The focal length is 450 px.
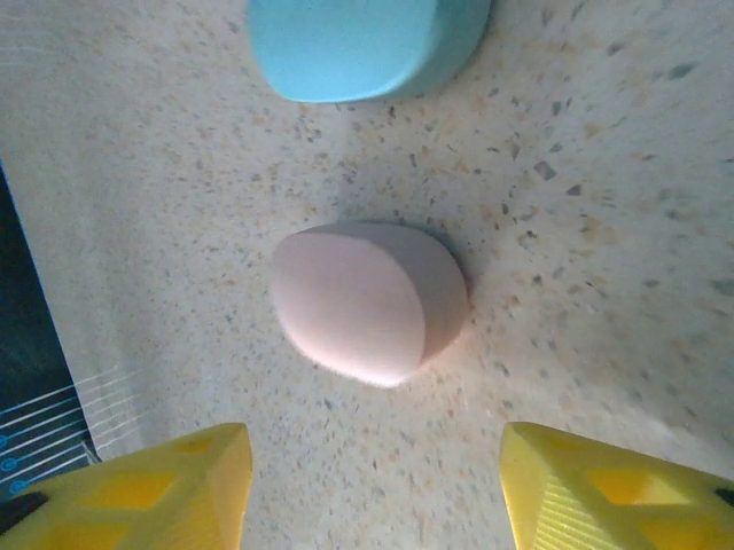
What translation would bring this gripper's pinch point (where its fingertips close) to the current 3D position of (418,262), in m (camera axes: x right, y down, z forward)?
(0.010, -0.039, 0.013)

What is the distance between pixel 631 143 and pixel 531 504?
6.9 cm

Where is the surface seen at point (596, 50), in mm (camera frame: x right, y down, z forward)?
(43, -43, 84)

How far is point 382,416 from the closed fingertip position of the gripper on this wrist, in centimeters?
6.7

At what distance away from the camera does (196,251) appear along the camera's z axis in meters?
0.223

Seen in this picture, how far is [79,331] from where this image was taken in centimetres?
46.5

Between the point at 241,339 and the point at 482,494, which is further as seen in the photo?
the point at 241,339

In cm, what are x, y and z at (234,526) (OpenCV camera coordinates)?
(-2.5, 4.7, 8.4)

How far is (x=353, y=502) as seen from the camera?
0.614 ft

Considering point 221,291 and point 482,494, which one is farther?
point 221,291

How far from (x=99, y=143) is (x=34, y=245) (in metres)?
0.313

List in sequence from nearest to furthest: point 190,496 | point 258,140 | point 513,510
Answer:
point 190,496 < point 513,510 < point 258,140

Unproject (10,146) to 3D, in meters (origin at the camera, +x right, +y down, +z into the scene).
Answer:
(-0.359, -0.134, 0.445)

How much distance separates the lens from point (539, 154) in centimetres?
9.6

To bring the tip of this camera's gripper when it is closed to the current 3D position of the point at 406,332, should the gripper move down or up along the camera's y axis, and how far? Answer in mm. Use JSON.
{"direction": "up", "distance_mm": 22}

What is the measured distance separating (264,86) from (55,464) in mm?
721

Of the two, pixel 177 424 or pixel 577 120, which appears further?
pixel 177 424

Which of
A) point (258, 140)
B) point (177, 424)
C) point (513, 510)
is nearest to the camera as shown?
point (513, 510)

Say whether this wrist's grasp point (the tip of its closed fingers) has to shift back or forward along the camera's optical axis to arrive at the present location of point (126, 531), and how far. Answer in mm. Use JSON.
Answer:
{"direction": "back", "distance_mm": 37}

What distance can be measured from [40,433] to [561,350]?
0.751m

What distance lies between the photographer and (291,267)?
0.130m

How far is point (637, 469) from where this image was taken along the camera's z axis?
0.227 feet

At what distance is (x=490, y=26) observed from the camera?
0.096 meters

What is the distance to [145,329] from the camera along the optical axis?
1.032 ft

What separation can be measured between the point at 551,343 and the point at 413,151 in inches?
2.34

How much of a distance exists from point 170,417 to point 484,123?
1.045 ft

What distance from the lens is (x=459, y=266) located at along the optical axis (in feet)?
0.389
